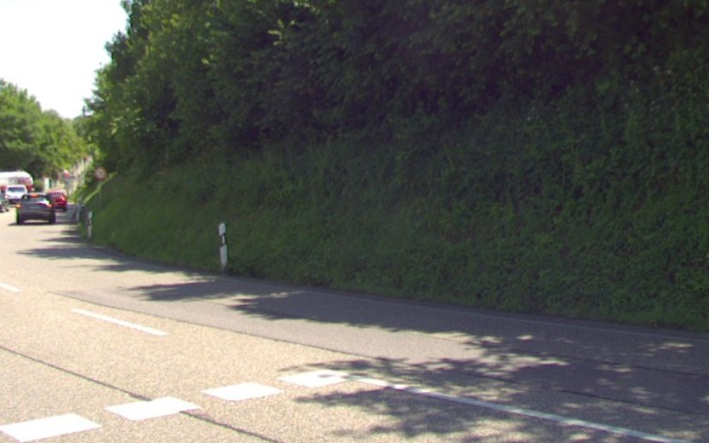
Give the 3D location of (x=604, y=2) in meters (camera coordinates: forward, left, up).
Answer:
(14.47, -4.31, 3.68)

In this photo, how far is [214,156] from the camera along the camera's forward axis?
25.0 meters

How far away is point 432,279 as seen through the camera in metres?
13.3

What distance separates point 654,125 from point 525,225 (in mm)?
2425

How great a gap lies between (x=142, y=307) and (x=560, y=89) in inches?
314

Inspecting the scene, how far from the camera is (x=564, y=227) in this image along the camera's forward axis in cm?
1278

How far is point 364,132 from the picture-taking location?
62.4ft

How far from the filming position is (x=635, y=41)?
1386 centimetres

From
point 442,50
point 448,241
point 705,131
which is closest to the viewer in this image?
point 705,131

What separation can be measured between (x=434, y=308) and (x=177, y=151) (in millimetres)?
22172

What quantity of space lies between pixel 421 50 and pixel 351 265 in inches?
179

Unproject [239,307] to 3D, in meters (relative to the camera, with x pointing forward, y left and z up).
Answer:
(10.84, 1.45, -1.05)

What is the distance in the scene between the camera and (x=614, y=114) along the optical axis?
13278 mm

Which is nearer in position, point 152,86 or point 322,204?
point 322,204

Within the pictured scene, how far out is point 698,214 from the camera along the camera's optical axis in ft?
37.4

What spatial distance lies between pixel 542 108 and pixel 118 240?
597 inches

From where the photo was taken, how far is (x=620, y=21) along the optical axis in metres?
14.2

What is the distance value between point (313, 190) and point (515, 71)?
5.16 meters

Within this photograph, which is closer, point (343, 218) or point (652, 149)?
point (652, 149)

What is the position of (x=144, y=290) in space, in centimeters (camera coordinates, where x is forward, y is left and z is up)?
(1277, 314, -99)

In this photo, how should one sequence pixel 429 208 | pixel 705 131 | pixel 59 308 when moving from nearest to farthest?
pixel 59 308, pixel 705 131, pixel 429 208

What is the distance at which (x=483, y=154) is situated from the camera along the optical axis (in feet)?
49.6

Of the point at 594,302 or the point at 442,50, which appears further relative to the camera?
the point at 442,50
